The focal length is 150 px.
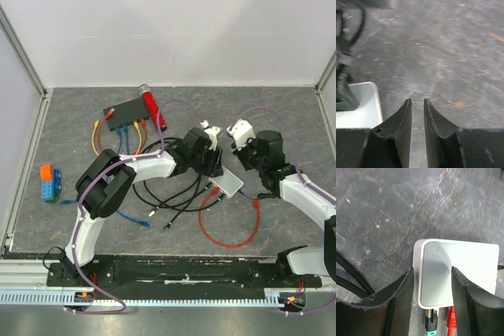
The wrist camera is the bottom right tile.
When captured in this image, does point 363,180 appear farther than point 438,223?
No

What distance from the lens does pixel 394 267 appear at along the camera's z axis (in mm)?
160

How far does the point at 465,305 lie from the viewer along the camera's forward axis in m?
0.08

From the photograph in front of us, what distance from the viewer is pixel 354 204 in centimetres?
14.4

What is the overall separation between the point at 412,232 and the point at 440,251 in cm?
3.8

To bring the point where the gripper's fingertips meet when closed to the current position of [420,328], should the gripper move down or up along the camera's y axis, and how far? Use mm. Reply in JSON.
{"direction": "down", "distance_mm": 70}

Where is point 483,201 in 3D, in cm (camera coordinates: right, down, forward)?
(8.4, -6.7, 19.2)

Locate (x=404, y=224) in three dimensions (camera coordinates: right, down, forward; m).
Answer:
(-0.016, -0.029, 0.160)

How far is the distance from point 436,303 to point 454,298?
29mm

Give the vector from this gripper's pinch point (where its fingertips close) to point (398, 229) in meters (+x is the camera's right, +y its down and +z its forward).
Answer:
(-0.035, -0.042, 0.010)

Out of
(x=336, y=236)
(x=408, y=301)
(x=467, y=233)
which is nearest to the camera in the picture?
(x=408, y=301)

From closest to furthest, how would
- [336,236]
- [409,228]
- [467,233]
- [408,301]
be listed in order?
1. [408,301]
2. [336,236]
3. [409,228]
4. [467,233]

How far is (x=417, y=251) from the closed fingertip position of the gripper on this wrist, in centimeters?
2.5

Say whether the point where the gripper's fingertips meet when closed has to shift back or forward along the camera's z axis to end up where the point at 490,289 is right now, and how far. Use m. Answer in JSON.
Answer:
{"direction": "forward", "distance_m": 0.028}

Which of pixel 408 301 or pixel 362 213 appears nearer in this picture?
pixel 408 301

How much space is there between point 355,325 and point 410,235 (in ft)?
0.40

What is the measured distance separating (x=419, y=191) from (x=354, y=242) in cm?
8.4

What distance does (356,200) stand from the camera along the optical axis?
14.4cm

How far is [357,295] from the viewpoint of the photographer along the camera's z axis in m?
0.15

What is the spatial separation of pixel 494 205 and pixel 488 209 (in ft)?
0.04

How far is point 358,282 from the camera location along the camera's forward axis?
147mm

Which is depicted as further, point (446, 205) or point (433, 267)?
point (446, 205)

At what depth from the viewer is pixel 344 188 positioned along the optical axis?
0.14 meters

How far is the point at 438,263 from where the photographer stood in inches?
5.76

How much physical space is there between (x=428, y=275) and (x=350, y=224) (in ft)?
0.28

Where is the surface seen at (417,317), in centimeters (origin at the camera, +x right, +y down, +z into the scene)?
(-0.3, 7.5, 17.3)

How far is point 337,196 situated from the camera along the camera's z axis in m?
0.14
